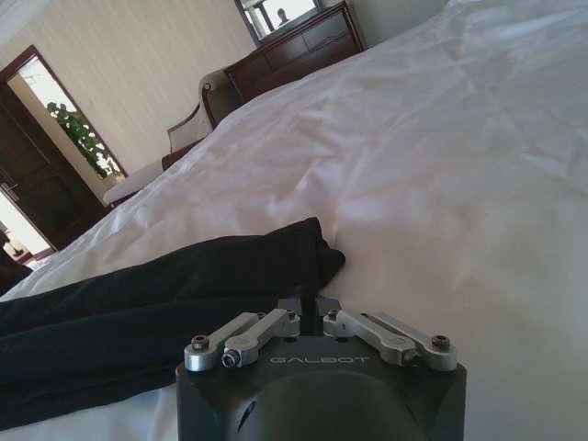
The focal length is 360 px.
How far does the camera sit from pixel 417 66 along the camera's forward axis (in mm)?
686

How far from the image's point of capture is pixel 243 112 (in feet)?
4.725

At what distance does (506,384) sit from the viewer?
0.150 metres

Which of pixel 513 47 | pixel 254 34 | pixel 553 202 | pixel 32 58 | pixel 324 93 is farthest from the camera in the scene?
pixel 32 58

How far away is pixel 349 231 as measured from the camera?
0.991 feet

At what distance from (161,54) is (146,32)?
9.47 inches

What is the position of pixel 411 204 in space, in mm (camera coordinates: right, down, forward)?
(94, -15, 279)

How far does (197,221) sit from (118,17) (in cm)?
410.2

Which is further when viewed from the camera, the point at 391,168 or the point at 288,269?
the point at 391,168

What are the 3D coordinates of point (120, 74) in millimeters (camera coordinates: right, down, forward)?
(-1868, -1658, 3958)

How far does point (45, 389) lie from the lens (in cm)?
26.9

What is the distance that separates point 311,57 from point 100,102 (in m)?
2.699

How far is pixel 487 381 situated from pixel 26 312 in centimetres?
41.8

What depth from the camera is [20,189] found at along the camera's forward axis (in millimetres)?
4344

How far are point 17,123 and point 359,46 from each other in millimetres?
4283

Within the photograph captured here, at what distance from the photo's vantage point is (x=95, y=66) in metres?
3.980

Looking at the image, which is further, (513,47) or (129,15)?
(129,15)

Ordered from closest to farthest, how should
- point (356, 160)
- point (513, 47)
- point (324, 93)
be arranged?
1. point (356, 160)
2. point (513, 47)
3. point (324, 93)

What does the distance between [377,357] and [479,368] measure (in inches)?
2.64

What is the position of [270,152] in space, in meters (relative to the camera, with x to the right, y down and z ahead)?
(-0.035, -0.132, 0.665)

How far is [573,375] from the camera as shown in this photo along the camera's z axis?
13.9 centimetres

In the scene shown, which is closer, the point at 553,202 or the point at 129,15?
the point at 553,202

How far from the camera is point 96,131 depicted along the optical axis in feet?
14.519
